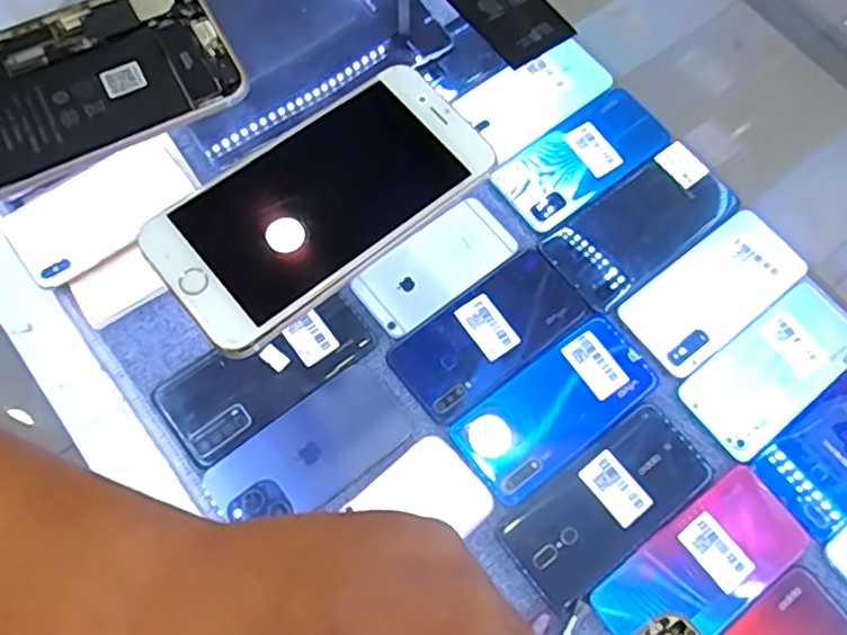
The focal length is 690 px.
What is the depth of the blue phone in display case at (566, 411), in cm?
53.5
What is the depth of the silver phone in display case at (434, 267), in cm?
57.1
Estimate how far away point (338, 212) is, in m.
0.268
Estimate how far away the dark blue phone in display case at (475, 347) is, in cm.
55.3
